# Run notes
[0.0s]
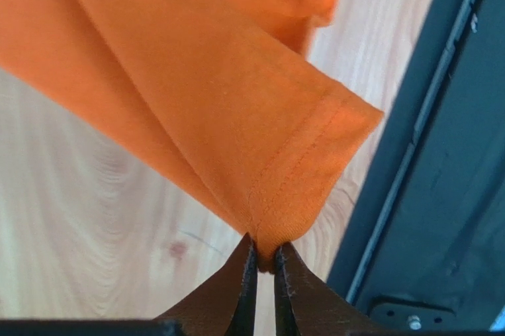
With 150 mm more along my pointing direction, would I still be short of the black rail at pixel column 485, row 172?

No.

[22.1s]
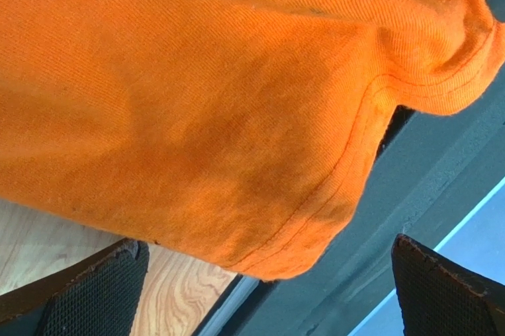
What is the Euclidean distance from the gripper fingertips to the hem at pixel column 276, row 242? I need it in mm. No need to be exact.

9 mm.

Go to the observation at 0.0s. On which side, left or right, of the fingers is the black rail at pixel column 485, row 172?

Right.

